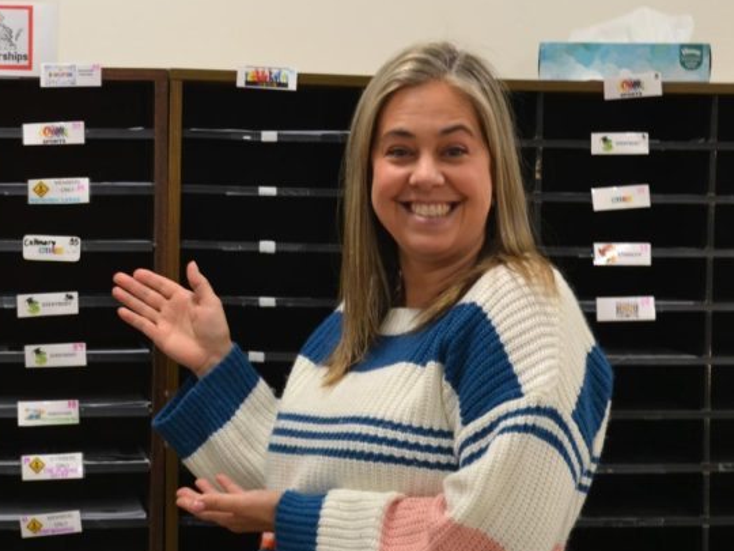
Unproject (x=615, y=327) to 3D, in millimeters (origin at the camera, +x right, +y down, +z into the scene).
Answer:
(496, 103, 2255)

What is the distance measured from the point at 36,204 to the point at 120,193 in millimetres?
266

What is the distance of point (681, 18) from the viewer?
214cm

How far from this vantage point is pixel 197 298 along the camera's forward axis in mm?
1713

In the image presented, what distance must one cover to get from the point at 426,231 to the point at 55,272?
103 cm

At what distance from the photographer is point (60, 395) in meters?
2.13

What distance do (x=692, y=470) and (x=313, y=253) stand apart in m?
0.82

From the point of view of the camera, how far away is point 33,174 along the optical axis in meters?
2.13

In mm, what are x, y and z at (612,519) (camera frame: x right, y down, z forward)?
(446, 445, 2061)

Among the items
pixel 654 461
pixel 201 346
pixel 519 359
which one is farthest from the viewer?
pixel 654 461

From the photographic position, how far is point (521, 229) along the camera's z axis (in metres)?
1.36

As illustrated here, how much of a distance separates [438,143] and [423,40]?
101 cm

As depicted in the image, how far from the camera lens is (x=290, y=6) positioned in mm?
2232

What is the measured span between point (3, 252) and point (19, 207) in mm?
121

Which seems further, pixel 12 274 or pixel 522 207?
pixel 12 274

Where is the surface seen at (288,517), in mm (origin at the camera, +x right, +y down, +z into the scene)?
(-94, 286, 1297)

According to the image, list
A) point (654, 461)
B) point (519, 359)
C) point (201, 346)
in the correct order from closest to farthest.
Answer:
1. point (519, 359)
2. point (201, 346)
3. point (654, 461)

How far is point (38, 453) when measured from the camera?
1.97 meters

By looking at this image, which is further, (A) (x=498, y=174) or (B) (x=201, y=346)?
(B) (x=201, y=346)

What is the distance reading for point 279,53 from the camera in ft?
7.32

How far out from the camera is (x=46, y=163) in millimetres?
2126

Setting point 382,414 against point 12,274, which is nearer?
point 382,414

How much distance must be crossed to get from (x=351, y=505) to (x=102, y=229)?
106 centimetres
